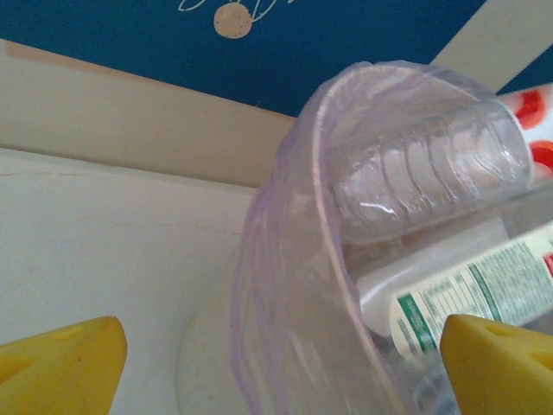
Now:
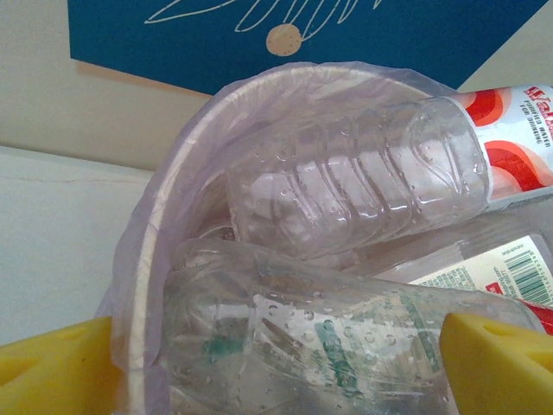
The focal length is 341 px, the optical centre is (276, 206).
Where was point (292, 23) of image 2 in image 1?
[239, 2]
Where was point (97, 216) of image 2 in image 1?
[38, 211]
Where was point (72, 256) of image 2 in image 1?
[6, 254]
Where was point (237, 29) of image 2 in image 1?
[181, 8]
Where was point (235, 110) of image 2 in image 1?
moved
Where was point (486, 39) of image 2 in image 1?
[445, 22]
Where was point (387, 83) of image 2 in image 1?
moved
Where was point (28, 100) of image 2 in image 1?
out of view
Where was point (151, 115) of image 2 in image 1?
[98, 103]
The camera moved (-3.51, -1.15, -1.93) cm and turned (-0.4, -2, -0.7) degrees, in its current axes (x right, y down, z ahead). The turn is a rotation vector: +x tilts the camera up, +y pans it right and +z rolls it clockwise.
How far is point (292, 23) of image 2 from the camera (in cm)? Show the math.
In image 1: (239, 2)
Lens distortion: small
Corrected for the turn = (239, 2) rotated by (0.4, 2, 0.7) degrees = (253, -1)
Shift in x = 253 - 292 = -39 px
Pixels from centre = 253 - 276 = -23 px
Depth = (focal length · move right - pixels from centre · move ahead) / shift = (341 · (-3.51) - (-23) · (-1.93)) / (-39) = (-1196.91 - 44.39) / (-39) = -1241.3 / (-39) = 31.8 cm
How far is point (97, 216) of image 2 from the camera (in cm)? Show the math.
In image 1: (38, 211)
Lens distortion: small
Corrected for the turn = (38, 211) rotated by (0.4, 2, 0.7) degrees = (55, 206)
Shift in x = 55 - 97 = -42 px
Pixels from centre = 55 - 276 = -221 px
Depth = (focal length · move right - pixels from centre · move ahead) / shift = (341 · (-3.51) - (-221) · (-1.93)) / (-42) = (-1196.91 - 426.53) / (-42) = -1623.44 / (-42) = 38.7 cm
